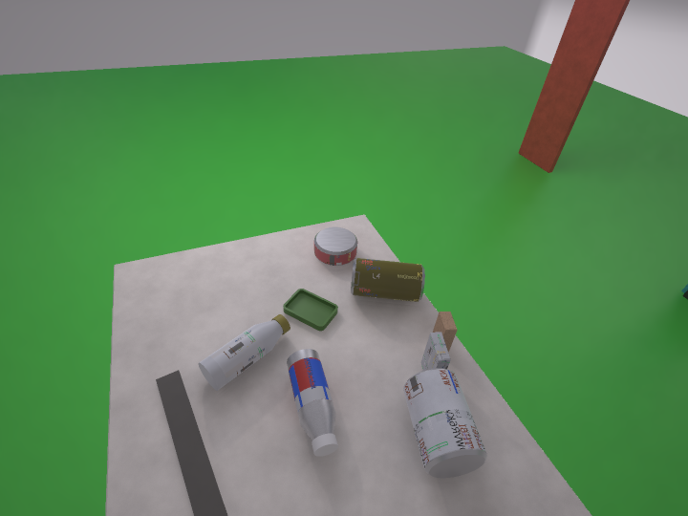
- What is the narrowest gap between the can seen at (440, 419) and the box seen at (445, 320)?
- 2.7 inches.
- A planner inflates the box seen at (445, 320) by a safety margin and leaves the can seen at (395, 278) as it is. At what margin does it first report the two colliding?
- 2.1 inches.
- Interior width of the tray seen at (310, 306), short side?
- 1.9 inches.
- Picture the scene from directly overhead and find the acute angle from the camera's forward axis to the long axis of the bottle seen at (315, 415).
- 19°.
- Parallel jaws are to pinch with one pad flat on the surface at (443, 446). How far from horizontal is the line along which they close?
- 58°.
